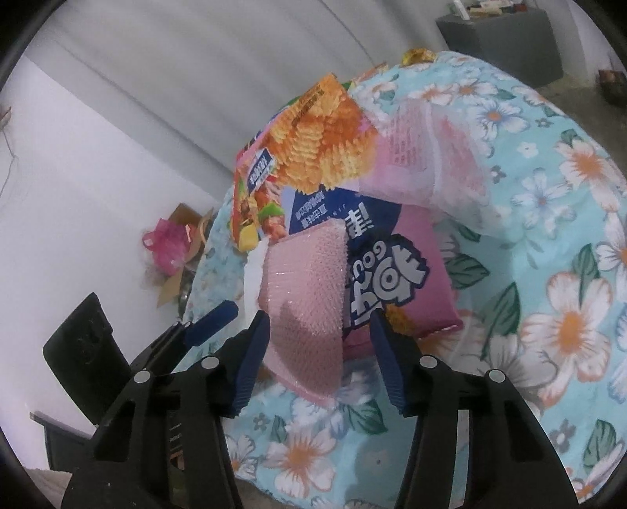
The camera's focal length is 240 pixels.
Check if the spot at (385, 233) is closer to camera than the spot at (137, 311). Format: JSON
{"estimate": true}
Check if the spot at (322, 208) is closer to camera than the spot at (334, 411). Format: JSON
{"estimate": false}
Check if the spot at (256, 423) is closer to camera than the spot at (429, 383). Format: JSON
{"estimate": false}
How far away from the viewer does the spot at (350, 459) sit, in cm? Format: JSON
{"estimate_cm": 10.3}
